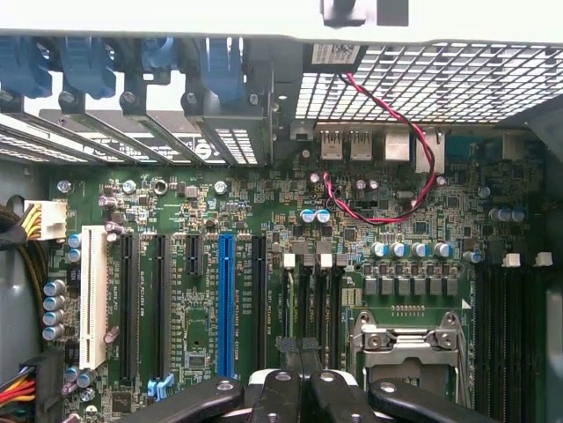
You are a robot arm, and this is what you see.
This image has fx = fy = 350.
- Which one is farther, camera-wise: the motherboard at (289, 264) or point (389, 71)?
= motherboard at (289, 264)
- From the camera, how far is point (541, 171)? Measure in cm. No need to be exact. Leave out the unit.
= 23
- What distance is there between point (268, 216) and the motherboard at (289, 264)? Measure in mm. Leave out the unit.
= 37
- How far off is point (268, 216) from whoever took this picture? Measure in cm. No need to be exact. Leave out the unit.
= 22
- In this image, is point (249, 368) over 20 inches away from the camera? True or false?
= False
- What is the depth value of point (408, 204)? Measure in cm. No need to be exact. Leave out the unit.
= 22
